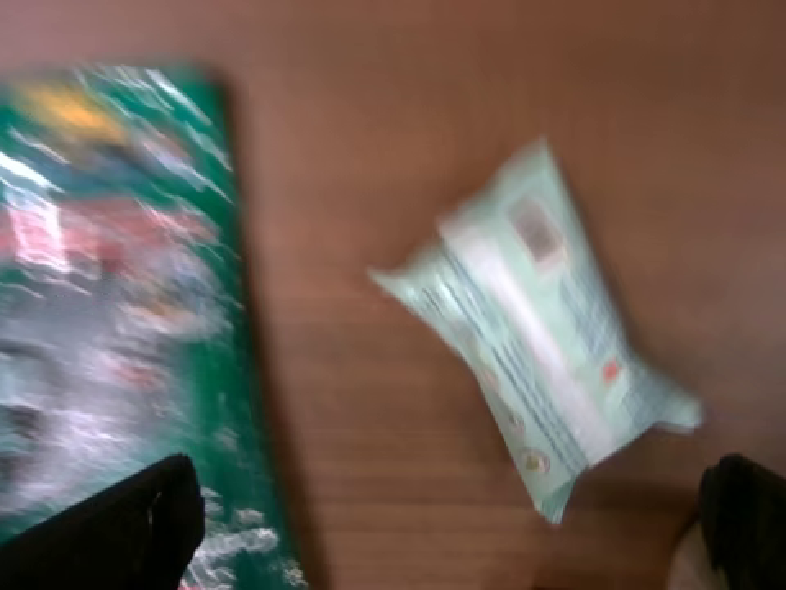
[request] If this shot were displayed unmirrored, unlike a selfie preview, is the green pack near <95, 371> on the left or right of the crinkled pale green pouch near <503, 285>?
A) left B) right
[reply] A
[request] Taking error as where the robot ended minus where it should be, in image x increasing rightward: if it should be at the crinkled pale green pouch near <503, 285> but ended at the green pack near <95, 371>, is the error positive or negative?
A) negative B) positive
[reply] A
